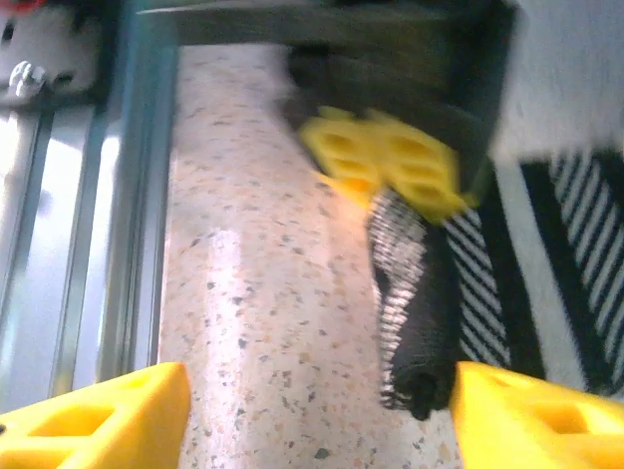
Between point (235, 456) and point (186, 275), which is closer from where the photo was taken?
point (235, 456)

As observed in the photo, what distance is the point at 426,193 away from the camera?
0.388 ft

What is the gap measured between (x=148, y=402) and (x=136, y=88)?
0.169m

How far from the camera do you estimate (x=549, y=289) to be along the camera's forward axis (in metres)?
0.142

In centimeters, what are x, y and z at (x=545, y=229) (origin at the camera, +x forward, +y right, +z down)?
(14.9, 9.0, -0.2)

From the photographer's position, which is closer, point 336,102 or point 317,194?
point 336,102

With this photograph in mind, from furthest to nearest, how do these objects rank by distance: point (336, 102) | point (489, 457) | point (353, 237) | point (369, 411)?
point (353, 237) > point (369, 411) > point (336, 102) > point (489, 457)

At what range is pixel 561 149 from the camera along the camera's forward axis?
0.158 meters

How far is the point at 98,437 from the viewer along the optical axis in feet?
0.198

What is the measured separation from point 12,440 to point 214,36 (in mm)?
87

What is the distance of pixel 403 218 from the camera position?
11.9 cm

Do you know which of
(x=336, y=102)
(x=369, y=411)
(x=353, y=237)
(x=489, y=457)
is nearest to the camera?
(x=489, y=457)

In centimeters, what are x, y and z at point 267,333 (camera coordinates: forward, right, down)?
(14.9, -1.7, 3.8)

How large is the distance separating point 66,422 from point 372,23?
9.3cm

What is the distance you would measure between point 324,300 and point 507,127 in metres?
0.106

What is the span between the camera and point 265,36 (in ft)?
0.280

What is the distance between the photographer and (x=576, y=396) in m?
0.071

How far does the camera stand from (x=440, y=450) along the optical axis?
0.425 feet

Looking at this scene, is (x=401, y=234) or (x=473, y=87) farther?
(x=401, y=234)

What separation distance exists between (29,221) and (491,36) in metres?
0.196

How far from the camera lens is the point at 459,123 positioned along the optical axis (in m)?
0.083

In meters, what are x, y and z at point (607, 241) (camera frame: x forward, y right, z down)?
(0.144, 0.111, 0.003)

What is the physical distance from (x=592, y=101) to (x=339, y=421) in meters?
0.166
